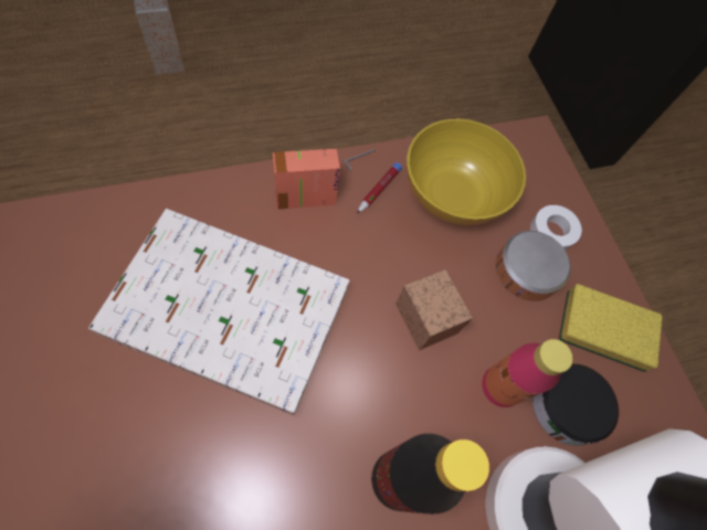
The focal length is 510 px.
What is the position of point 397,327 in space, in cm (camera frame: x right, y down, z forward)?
(5.2, 7.4, 60.0)

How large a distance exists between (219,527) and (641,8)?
5.964ft

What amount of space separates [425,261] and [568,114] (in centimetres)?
165.9

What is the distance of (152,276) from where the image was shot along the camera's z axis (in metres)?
0.573

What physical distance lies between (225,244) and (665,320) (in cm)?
164.4

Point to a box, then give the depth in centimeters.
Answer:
(432, 309), 55.0 centimeters

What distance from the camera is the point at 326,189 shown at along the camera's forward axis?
62.5 cm

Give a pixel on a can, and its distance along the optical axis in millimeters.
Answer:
(578, 407), 544 millimeters

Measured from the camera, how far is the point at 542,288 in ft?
1.972

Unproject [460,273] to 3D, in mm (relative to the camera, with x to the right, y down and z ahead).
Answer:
(134, 10, 638)

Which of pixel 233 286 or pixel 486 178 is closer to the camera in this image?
pixel 233 286

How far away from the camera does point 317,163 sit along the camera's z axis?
588 mm

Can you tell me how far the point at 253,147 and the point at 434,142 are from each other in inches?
50.28

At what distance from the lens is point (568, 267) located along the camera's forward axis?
617mm

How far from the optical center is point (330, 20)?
2.153 meters

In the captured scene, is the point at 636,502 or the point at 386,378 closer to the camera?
the point at 636,502

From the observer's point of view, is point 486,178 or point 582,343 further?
point 486,178

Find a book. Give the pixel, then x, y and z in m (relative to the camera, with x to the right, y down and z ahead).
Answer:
[223,310], at (-0.144, 0.051, 0.565)

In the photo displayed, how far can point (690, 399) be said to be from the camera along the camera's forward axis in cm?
59.8

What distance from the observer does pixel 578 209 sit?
2.290 ft
